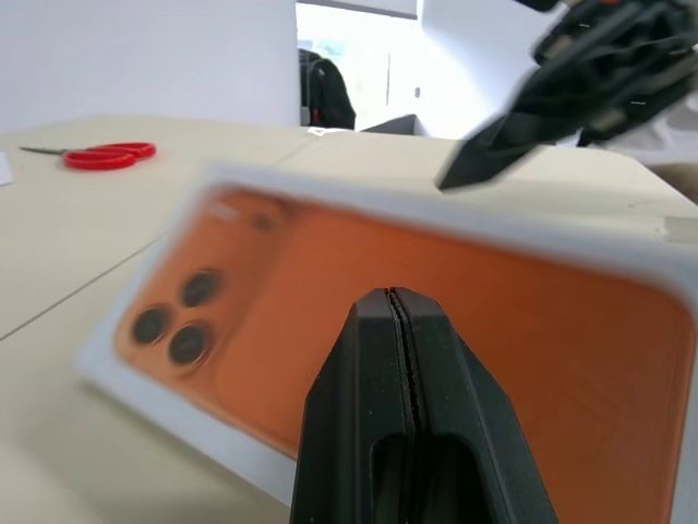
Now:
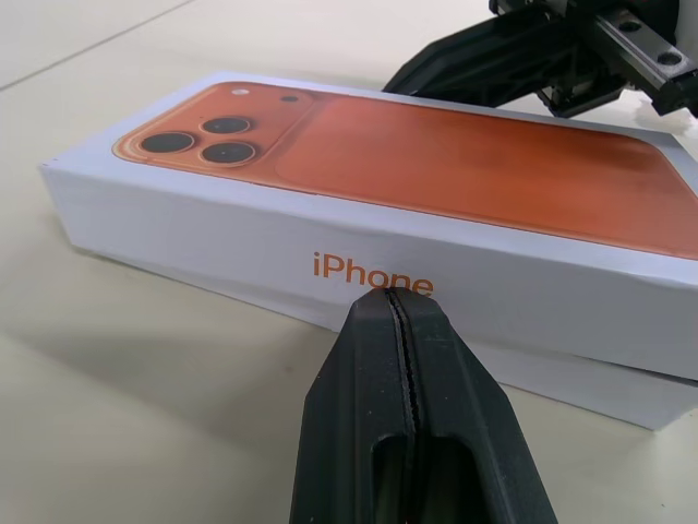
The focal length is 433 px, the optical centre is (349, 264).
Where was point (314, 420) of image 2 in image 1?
on the gripper
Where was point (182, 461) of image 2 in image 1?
out of view
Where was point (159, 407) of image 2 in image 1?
out of view
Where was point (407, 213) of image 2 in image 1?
hidden
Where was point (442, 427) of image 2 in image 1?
on the gripper
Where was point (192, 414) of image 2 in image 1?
out of view
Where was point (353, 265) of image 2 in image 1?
hidden
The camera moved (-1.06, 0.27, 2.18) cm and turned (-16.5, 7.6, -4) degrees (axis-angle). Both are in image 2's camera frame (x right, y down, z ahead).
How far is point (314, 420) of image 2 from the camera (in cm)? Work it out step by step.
In image 1: it moves with the camera, so can't triangulate
Estimated depth ≈ 6.3 cm
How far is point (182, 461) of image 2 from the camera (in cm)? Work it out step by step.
In image 1: out of view, so can't triangulate
Estimated depth ≈ 9.7 cm
